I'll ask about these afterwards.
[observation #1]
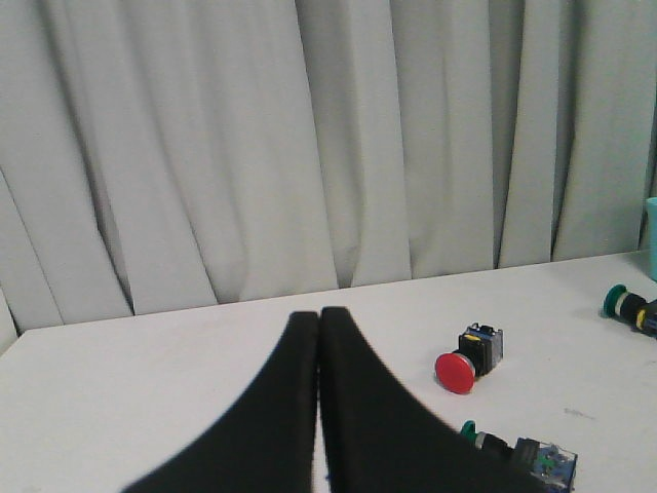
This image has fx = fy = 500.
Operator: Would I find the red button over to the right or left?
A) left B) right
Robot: B
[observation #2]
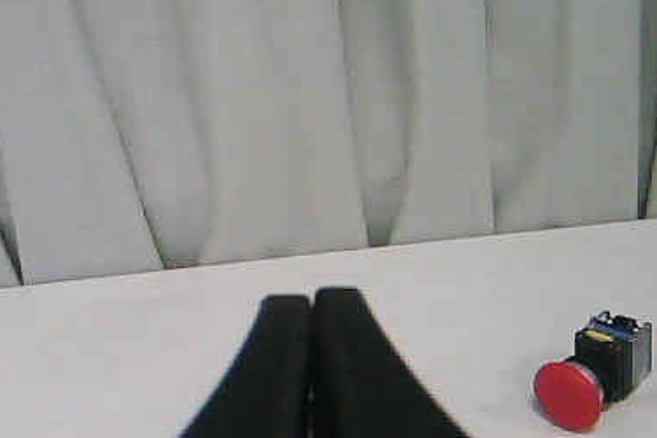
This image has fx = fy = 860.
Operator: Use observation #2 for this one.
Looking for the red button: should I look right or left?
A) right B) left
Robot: A
